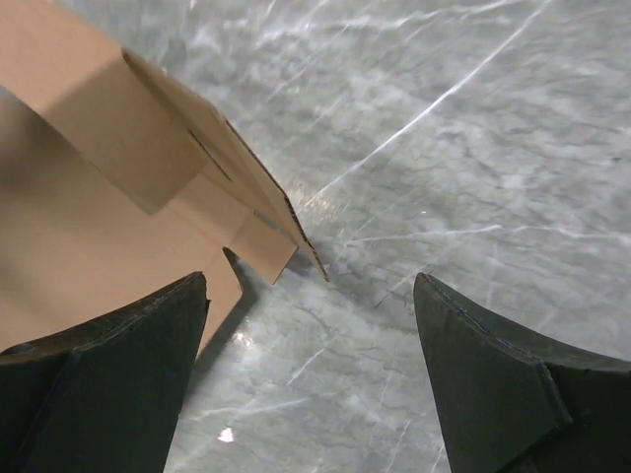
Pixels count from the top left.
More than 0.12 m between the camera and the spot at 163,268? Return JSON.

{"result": true}

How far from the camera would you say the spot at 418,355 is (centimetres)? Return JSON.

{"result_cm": 22.9}

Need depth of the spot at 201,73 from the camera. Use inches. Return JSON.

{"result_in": 10.5}

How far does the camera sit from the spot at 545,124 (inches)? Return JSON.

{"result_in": 9.3}

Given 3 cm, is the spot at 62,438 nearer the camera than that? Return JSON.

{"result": false}

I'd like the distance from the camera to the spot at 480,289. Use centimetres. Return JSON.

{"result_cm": 22.9}

